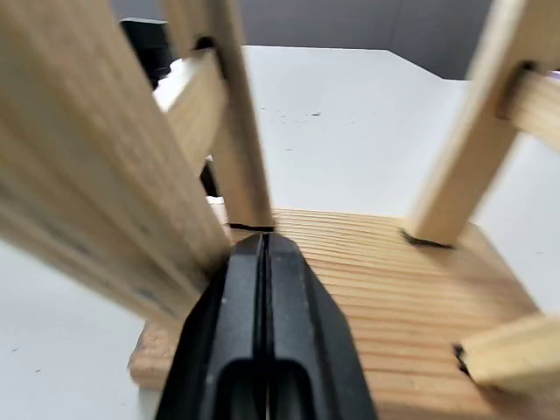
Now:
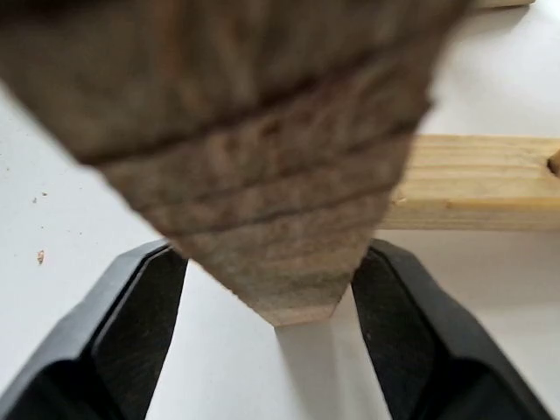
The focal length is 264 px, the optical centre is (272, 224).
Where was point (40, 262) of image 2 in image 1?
out of view
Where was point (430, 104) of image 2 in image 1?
moved
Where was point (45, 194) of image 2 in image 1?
out of view
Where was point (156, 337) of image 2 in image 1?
on the gripper
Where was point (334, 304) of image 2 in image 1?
out of view
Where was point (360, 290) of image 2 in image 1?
on the gripper
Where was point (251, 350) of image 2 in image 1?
out of view
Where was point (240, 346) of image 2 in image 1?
out of view
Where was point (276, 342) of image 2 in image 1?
out of view
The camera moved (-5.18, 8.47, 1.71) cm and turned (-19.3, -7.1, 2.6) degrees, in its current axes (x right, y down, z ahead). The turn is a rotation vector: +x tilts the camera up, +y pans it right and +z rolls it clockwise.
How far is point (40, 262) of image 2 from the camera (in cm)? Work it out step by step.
Match in image 1: out of view, so can't triangulate
Depth by eye ≈ 12.9 cm
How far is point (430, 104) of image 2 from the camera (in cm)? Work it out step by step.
Match in image 1: it moved, so can't triangulate
Depth by eye ≈ 3.3 cm
